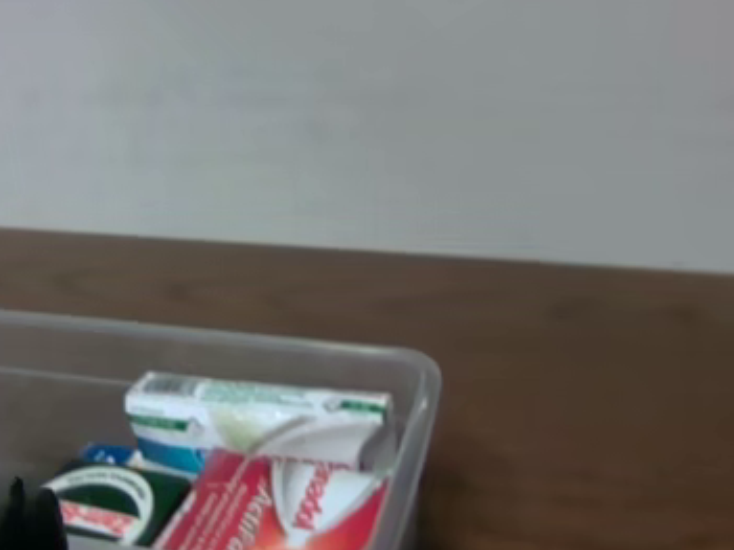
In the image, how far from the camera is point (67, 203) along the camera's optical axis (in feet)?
2.338

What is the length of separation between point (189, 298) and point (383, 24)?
0.273 metres

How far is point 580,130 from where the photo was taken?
0.552 m

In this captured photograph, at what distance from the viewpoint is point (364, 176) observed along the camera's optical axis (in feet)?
2.003

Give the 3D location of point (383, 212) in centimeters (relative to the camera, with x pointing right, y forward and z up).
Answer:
(1.6, 62.0, 5.6)

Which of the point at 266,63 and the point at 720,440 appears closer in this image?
the point at 720,440

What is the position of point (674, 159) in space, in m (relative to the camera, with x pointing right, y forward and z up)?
(0.251, 0.543, 0.094)

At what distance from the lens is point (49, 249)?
67.8 cm

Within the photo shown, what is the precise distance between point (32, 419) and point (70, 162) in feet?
1.272

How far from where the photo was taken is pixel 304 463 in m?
0.277

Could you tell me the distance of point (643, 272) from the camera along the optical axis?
1.911ft

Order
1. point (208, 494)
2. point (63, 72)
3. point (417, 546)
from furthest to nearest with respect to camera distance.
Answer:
point (63, 72)
point (417, 546)
point (208, 494)

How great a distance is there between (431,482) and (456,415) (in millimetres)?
60

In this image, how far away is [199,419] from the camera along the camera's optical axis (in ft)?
0.976

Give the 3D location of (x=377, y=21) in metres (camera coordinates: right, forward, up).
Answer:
(0.009, 0.550, 0.202)

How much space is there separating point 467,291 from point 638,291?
0.142 metres

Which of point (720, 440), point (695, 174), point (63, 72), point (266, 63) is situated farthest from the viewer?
point (63, 72)

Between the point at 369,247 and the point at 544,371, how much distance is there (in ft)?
0.786

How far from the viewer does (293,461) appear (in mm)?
283

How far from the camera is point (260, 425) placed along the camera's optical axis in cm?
29.0

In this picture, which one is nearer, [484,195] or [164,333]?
[164,333]

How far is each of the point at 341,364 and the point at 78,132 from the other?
1.603 ft
